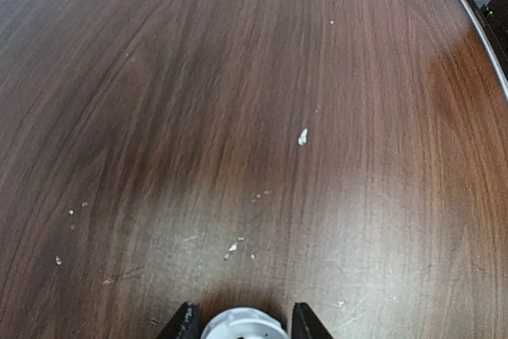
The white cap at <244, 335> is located 1.2 cm from the end effector's fingertips.
